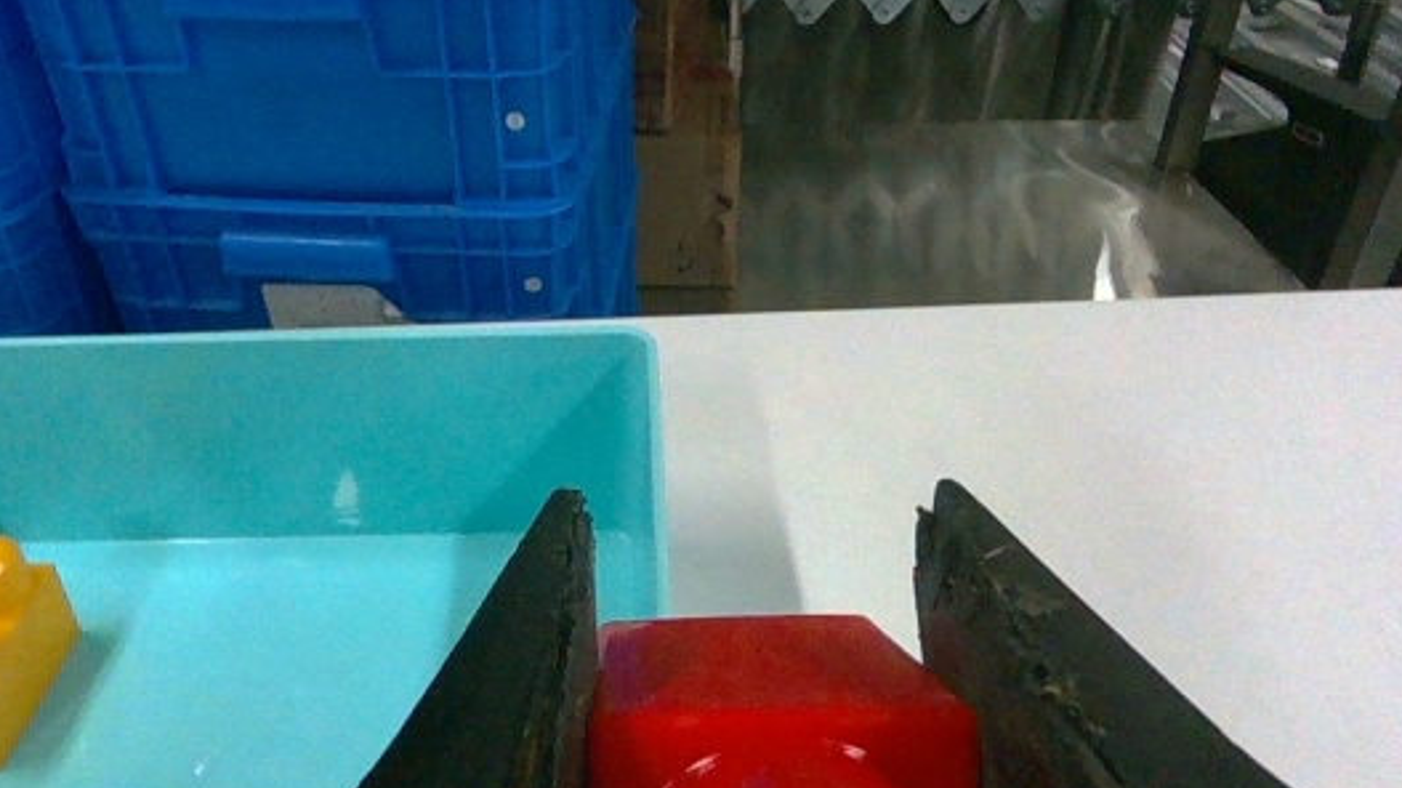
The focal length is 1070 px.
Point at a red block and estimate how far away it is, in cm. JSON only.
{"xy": [780, 768], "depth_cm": 7.6}
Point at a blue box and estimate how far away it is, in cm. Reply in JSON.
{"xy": [442, 65], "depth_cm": 58.4}
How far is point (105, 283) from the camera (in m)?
0.708
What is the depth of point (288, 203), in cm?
63.5
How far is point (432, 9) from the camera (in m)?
0.567
